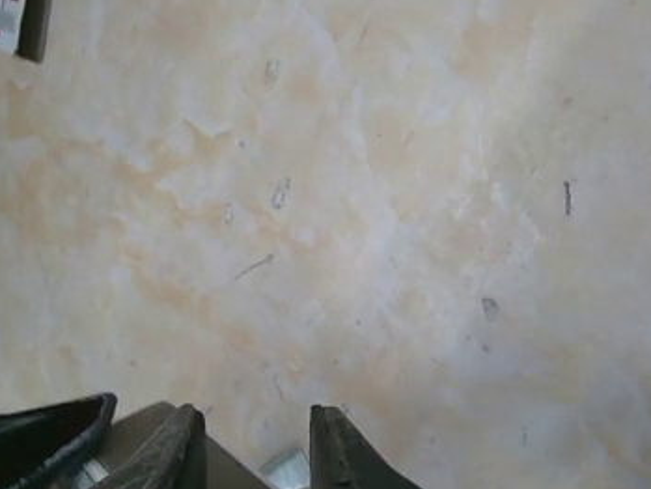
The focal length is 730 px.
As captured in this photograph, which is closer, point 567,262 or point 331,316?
point 567,262

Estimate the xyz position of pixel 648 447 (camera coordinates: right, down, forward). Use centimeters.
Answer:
(6.7, 4.2, 15.2)

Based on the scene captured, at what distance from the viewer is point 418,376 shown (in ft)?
0.628

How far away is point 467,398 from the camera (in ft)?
0.594

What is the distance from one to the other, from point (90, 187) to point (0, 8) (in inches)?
4.06

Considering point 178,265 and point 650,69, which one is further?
point 178,265

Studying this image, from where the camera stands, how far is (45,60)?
1.095 feet

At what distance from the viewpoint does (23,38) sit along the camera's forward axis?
33.3 centimetres

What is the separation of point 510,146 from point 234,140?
0.100 meters

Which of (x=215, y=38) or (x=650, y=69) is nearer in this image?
(x=650, y=69)

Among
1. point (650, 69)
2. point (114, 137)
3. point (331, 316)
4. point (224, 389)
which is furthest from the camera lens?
point (114, 137)

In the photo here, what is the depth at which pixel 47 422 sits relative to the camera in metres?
0.155

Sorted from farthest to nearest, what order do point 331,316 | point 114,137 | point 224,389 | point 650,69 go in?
point 114,137 > point 224,389 > point 331,316 > point 650,69

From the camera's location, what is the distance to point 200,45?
0.840 ft

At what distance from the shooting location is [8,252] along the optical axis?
36.1 centimetres

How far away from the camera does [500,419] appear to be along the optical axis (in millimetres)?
175

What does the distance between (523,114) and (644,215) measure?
3.7 cm

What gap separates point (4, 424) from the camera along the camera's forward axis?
15.7 cm

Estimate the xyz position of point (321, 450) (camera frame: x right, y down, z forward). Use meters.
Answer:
(-0.001, 0.033, 0.114)

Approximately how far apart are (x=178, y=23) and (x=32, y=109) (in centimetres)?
11.6

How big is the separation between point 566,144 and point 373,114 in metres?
0.056

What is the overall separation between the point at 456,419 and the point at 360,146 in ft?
0.256

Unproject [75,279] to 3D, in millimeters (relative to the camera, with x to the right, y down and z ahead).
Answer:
(-109, 15, 314)
